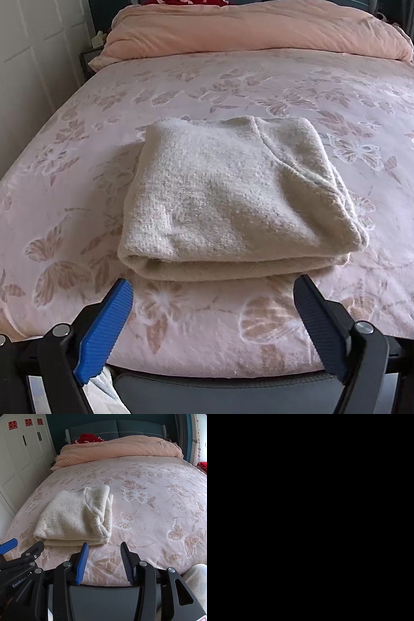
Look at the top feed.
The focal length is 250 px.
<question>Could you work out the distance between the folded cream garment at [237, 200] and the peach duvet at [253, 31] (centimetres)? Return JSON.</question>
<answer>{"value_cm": 93.3}</answer>
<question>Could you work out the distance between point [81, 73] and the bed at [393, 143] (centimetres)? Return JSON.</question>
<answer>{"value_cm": 193.3}</answer>
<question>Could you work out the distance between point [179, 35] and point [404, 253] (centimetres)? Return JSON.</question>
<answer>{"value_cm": 100.9}</answer>
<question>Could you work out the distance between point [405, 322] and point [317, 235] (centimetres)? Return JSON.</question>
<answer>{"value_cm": 16.1}</answer>
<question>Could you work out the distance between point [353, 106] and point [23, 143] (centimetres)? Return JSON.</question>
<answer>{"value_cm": 141.3}</answer>
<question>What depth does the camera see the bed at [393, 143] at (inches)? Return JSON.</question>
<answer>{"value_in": 15.4}</answer>
